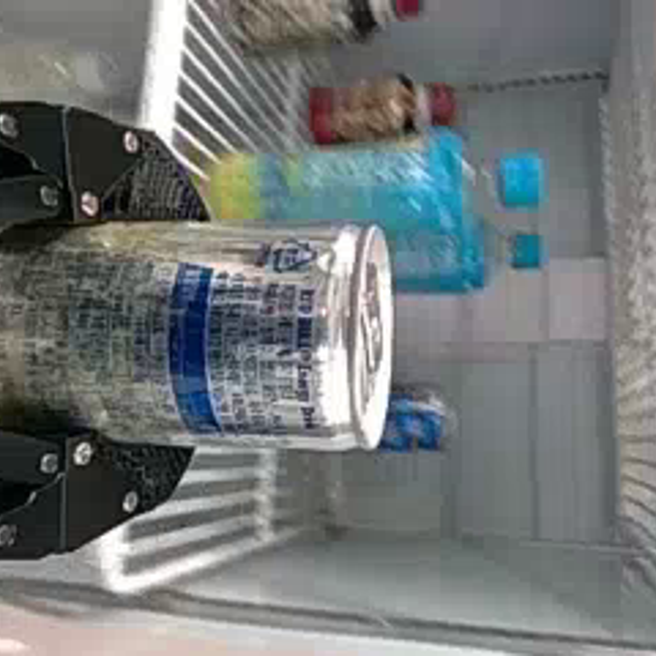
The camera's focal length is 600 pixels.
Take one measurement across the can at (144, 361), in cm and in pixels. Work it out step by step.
True size ≈ 4.8 cm
Opposite edges: (142, 442), (148, 226)
Size in pixels = √((148 − 142)² + (442 − 226)²) = 216 px
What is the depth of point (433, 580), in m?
0.380
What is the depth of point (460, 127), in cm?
64.6
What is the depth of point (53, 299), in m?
0.124
